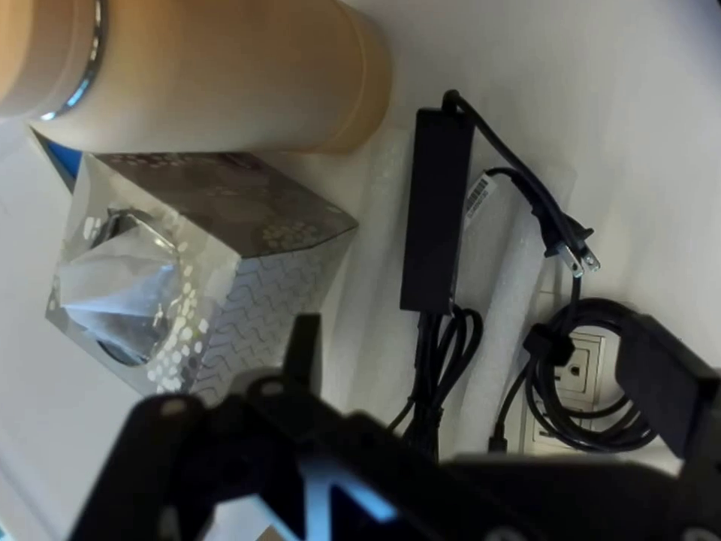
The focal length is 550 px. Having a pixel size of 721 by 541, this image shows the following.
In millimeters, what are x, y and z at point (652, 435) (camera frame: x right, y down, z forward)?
(160, 91, 301)

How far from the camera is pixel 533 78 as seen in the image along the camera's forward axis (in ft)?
1.02

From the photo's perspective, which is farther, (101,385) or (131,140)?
(101,385)

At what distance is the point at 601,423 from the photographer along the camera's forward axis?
0.32 metres

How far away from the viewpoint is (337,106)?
293mm

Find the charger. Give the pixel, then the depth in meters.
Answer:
(437, 210), 0.272 meters

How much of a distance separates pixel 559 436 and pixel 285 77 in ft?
0.81

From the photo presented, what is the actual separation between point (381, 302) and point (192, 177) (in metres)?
0.14

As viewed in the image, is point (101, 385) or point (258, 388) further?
point (101, 385)

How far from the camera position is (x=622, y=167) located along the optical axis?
30.2 cm

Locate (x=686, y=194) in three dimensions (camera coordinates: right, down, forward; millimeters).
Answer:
(174, -40, 292)

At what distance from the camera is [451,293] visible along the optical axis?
28.3 cm

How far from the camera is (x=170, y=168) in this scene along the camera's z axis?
0.32m

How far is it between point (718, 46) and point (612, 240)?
10.9cm

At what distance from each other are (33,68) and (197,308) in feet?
0.47

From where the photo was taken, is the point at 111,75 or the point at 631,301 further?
the point at 631,301

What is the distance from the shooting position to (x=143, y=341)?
29.8 centimetres

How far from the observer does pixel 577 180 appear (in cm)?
31.3
